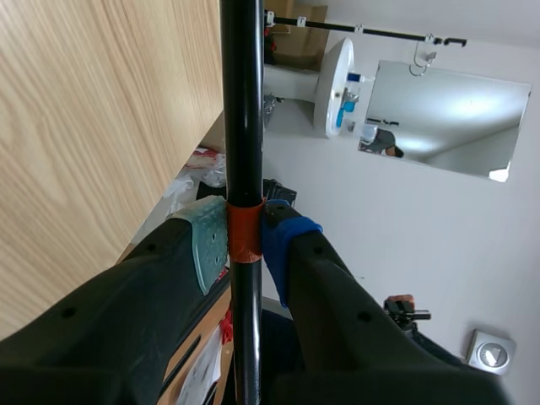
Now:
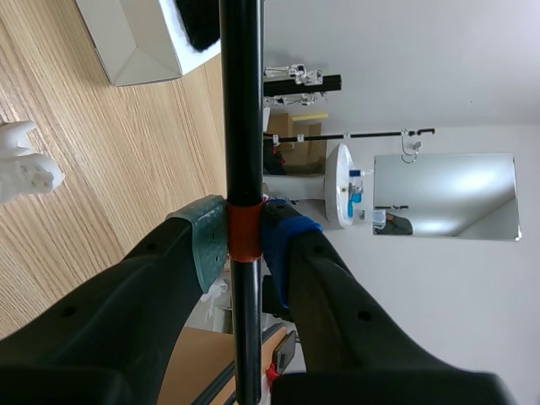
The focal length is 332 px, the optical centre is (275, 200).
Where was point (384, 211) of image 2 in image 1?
[375, 126]
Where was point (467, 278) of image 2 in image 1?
[440, 210]
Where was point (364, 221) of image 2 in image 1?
[352, 134]
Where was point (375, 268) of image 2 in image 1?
[353, 186]
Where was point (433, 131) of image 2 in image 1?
[464, 42]
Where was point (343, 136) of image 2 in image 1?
[354, 29]
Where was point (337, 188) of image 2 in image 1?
[332, 93]
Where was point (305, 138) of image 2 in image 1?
[307, 23]
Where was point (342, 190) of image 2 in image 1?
[336, 95]
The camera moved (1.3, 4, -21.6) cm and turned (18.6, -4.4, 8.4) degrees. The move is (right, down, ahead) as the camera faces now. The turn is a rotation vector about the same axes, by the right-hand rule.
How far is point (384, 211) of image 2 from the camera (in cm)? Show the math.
Same point in image 1: (375, 126)
Lens distortion: small
Corrected for the turn = (375, 126) rotated by (-18.6, 4.4, -8.4) degrees = (397, 219)
Parallax in x = 397 − 384 = 13 px
Pixels from centre = 397 − 275 = 122 px
Depth = (focal length × move right − pixels from centre × move ahead) ÷ parallax = (332 × 1.3 − 122 × (-21.6)) ÷ 13 = (431.6 − (-2635.2)) ÷ 13 = 3066.8 ÷ 13 = 235.9 cm
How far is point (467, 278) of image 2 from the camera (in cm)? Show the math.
Same point in image 1: (440, 210)
Lens distortion: small
Corrected for the turn = (440, 210) rotated by (-18.6, 4.4, -8.4) degrees = (491, 296)
Parallax in x = 491 − 467 = 24 px
Pixels from centre = 491 − 275 = 216 px
Depth = (focal length × move right − pixels from centre × move ahead) ÷ parallax = (332 × 1.3 − 216 × (-21.6)) ÷ 24 = (431.6 − (-4665.6)) ÷ 24 = 5097.2 ÷ 24 = 212.4 cm
